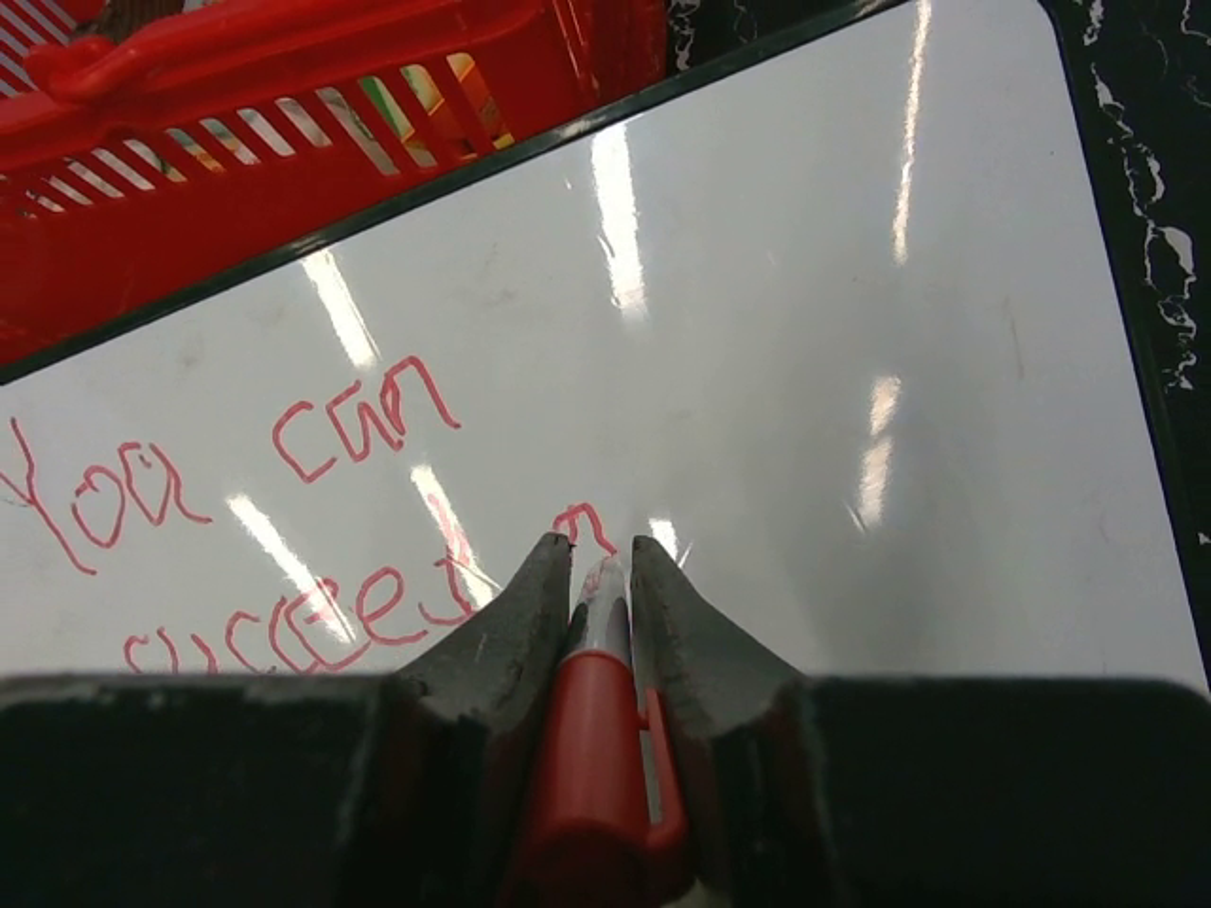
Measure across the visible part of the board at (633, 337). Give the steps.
Actual size ≈ 29.1 cm
Edge pixels: (134, 331), (1127, 344)
Apparent size = √((1127 - 134)² + (344 - 331)²) = 993 px
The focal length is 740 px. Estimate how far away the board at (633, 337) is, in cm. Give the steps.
Distance from the camera = focal length × actual size / apparent size = 740 × 29.1 / 993 = 21.7 cm
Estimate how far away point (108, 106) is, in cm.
22.0
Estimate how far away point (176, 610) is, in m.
0.257
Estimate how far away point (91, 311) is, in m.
0.367
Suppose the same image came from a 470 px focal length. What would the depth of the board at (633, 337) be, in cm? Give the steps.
Distance from the camera = focal length × actual size / apparent size = 470 × 29.1 / 993 = 13.8 cm
